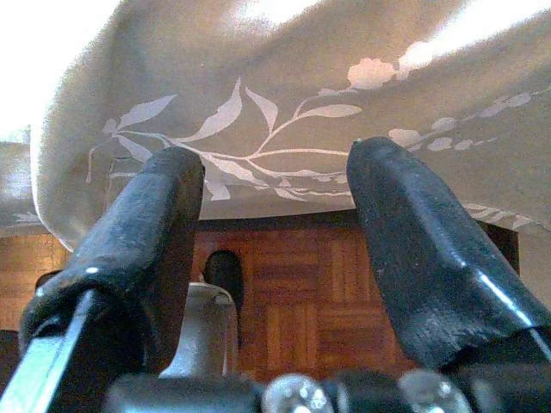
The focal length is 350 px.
From the viewpoint of this photo, the point at x=66, y=131 is 14 centimetres away.
In this photo, of the point at x=524, y=18 and the point at x=280, y=173, the one closer to the camera is the point at x=524, y=18.
Measured from the camera, the farther of the point at x=147, y=135 and the point at x=201, y=57 is the point at x=147, y=135.
